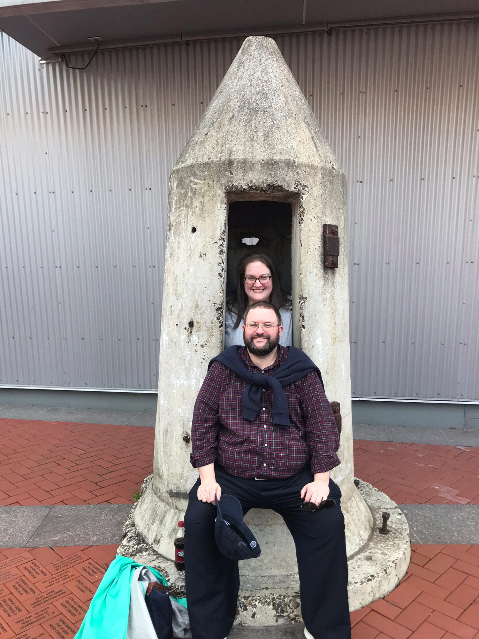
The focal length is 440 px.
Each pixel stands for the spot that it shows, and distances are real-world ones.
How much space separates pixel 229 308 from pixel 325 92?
3.50 m

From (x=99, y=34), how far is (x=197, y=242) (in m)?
4.03

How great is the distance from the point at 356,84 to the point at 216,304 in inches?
152

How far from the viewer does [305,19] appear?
491cm

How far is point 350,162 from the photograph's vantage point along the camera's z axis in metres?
5.25

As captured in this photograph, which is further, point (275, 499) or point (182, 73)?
point (182, 73)

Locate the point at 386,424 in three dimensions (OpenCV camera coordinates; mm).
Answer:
(1869, 1330, 5609)

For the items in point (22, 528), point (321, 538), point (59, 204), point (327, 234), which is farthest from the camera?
point (59, 204)

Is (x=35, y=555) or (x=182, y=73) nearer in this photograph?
(x=35, y=555)

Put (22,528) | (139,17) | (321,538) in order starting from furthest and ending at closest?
(139,17) > (22,528) > (321,538)

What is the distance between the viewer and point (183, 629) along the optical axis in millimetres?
2293

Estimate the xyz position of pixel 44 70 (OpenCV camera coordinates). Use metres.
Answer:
(-2.46, -3.14, 5.57)

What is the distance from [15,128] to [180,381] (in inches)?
188

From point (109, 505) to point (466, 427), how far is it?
430 centimetres

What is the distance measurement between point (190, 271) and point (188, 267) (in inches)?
1.1

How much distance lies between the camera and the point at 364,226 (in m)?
5.31

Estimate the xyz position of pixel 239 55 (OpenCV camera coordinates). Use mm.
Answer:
(3, -1810, 3037)

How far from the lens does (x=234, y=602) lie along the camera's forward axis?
7.58 feet

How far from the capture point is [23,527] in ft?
11.2

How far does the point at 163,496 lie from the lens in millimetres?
2984

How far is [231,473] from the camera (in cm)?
230

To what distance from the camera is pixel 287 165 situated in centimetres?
261

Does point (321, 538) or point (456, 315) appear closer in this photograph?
point (321, 538)
